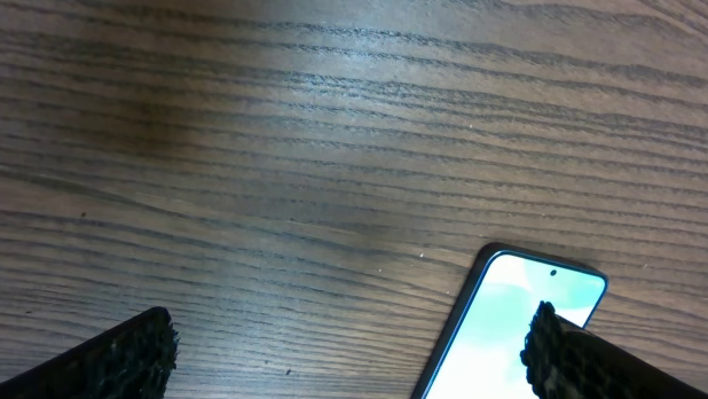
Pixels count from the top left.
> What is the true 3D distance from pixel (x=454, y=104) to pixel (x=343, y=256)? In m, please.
0.075
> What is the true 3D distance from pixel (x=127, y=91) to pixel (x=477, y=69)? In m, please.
0.122
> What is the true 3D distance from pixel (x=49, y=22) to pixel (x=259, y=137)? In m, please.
0.066
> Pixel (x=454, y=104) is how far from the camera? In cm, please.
14.4
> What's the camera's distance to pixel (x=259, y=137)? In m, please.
0.131
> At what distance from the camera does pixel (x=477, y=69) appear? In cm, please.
14.1
